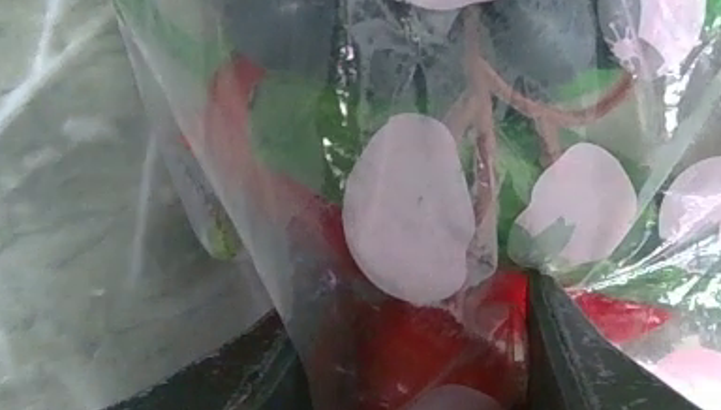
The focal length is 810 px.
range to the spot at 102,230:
16.2 cm
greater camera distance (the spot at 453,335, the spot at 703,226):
The spot at 703,226
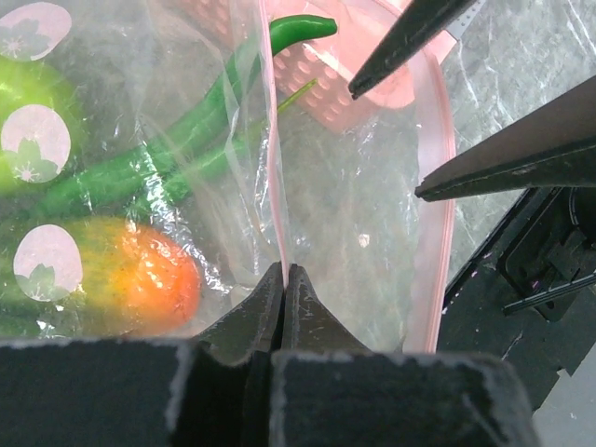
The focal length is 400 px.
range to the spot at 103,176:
23.9 cm
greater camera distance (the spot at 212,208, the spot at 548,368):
The spot at 548,368
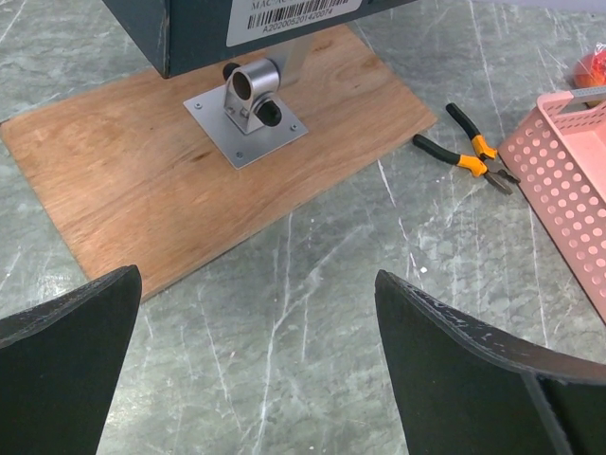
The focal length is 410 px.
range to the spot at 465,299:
43.8 cm
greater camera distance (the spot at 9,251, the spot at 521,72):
The spot at 521,72
